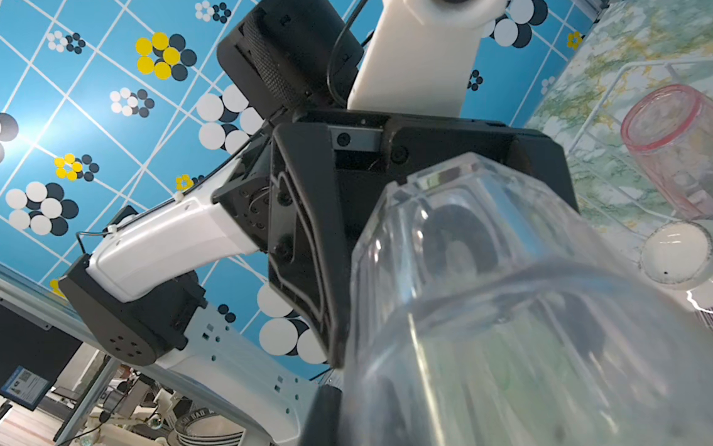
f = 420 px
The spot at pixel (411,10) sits 13.8 centimetres from the camera.
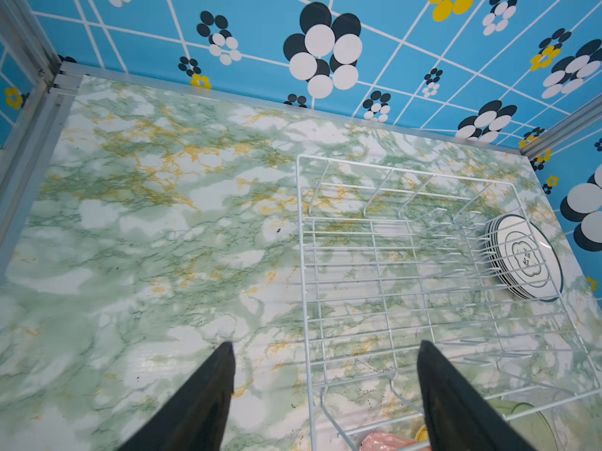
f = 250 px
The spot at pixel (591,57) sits 47.4 centimetres from the camera.
